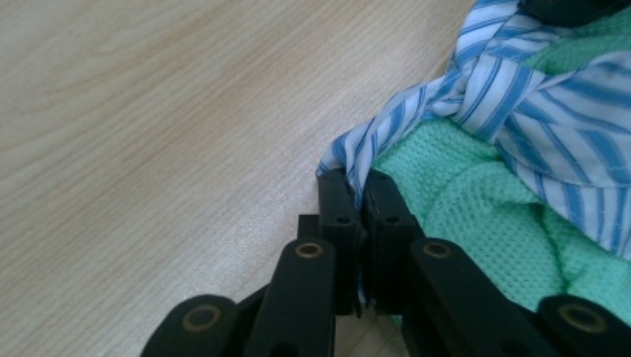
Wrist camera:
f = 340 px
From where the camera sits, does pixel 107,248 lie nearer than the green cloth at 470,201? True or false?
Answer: False.
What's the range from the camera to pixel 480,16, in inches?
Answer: 3.8 in from the camera.
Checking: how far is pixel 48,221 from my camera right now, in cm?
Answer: 11.4 cm or so.
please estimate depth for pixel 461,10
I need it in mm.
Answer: That's 133 mm.
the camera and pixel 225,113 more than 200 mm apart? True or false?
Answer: False.
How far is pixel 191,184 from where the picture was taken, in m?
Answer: Somewhere near 0.118 m.
